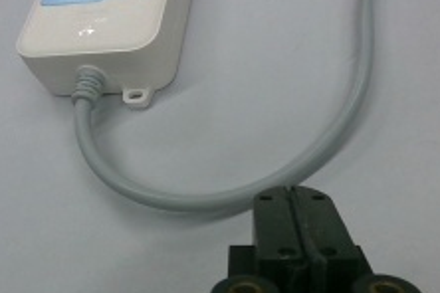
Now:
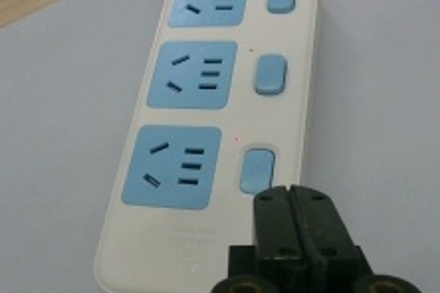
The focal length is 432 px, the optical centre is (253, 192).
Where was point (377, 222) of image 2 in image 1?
[241, 27]
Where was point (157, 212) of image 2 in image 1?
[66, 7]
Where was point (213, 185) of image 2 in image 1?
out of view
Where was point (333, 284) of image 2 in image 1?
on the gripper
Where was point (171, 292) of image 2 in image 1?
[72, 47]
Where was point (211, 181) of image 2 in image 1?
out of view
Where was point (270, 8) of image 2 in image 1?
out of view
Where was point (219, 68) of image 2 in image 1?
out of view
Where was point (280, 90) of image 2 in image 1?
out of view
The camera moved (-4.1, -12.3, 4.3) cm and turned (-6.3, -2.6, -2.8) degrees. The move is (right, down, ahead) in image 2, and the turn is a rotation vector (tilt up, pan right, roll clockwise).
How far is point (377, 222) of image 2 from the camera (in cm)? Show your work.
Same point in image 1: (241, 27)
Lens distortion: small
With the camera's turn undone = (241, 27) rotated by (6.3, 2.6, 2.8) degrees = (270, -30)
Disparity in y = -30 − 222 = -252 px
Pixels from centre = -30 − 192 = -222 px
Depth = (focal length × move down − pixels from centre × move ahead) / disparity = (432 × (-12.3) − (-222) × 4.3) / (-252) = (-5313.6 − (-954.6)) / (-252) = -4359 / (-252) = 17.3 cm
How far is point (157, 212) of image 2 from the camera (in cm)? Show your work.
Same point in image 1: (66, 7)
Lens distortion: small
With the camera's turn undone = (66, 7) rotated by (6.3, 2.6, 2.8) degrees = (90, -57)
Disparity in y = -57 − 212 = -269 px
Pixels from centre = -57 − 192 = -249 px
Depth = (focal length × move down − pixels from centre × move ahead) / disparity = (432 × (-12.3) − (-249) × 4.3) / (-269) = (-5313.6 − (-1070.7)) / (-269) = -4242.9 / (-269) = 15.8 cm
